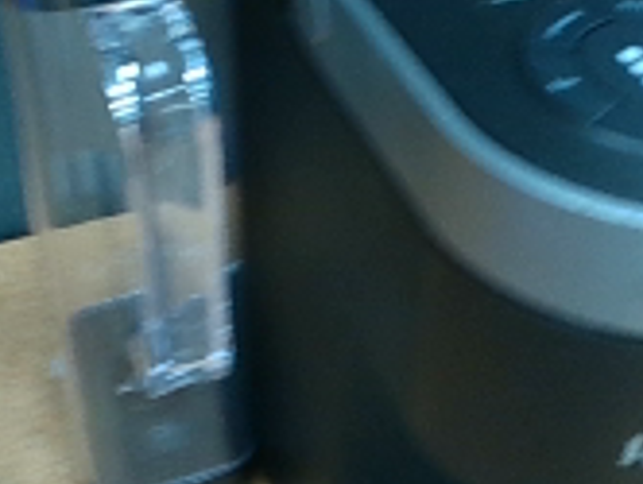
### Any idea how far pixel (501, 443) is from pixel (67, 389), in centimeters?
Around 23.1 cm, point to point.

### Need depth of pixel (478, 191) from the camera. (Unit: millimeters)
The camera is 263 mm from pixel (478, 191).

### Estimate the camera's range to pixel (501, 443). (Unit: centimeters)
I'd estimate 30.6 cm.

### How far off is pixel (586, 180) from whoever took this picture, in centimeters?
25.2 cm from the camera.

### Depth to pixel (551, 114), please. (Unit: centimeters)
The camera is 26.9 cm from pixel (551, 114).

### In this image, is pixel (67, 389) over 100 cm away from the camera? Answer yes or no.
no

